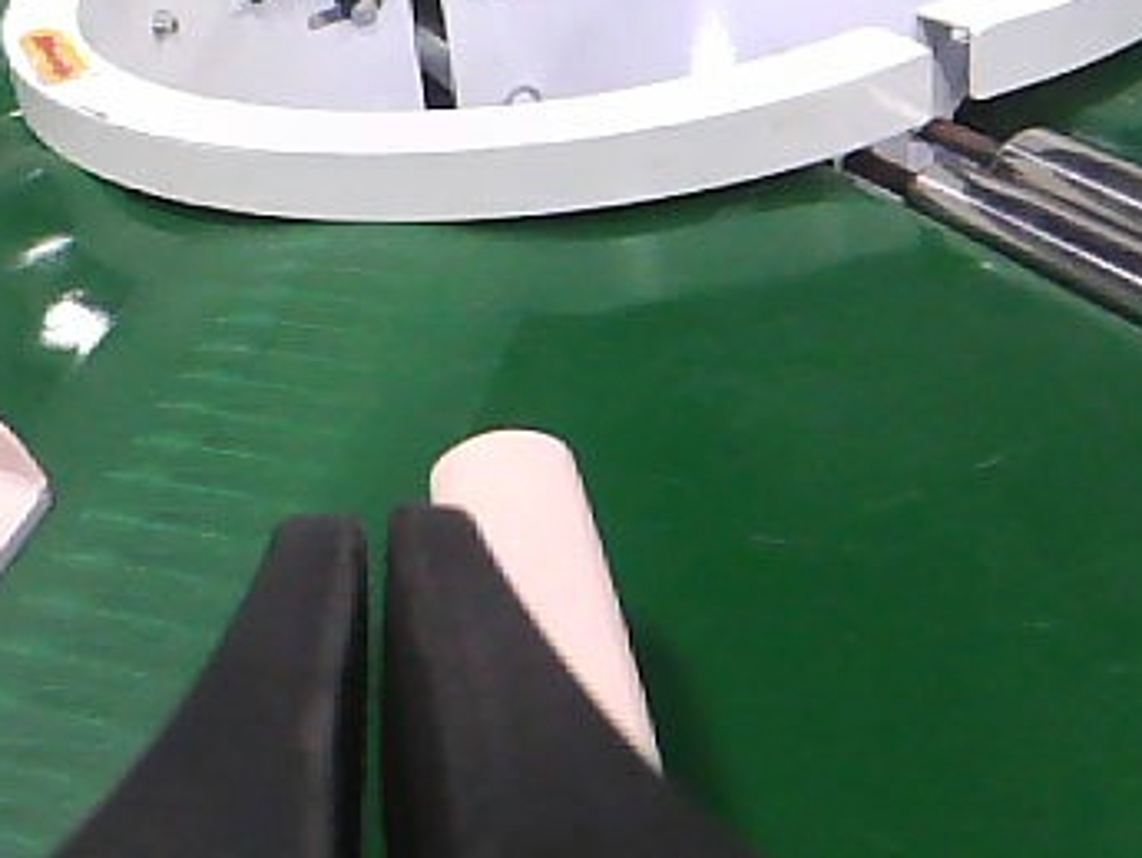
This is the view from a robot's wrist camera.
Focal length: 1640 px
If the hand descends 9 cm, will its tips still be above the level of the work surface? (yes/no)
yes
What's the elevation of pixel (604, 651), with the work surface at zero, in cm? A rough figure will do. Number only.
6
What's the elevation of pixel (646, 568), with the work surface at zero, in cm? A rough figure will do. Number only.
0
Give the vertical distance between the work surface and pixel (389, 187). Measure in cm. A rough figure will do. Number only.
2
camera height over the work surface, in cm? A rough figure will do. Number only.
30
